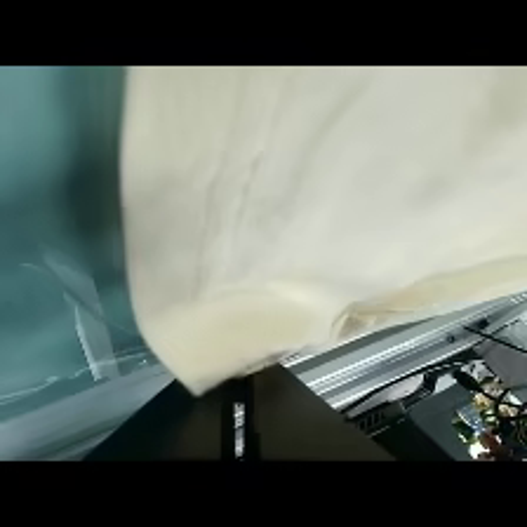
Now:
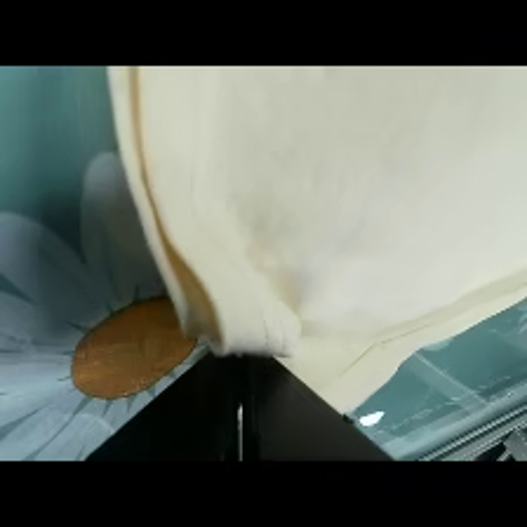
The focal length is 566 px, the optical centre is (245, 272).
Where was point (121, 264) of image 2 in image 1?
out of view
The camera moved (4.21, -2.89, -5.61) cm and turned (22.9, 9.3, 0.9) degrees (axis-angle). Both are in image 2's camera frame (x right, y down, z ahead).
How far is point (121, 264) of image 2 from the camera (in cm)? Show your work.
Same point in image 1: out of view, so can't triangulate
Depth ≈ 11.8 cm
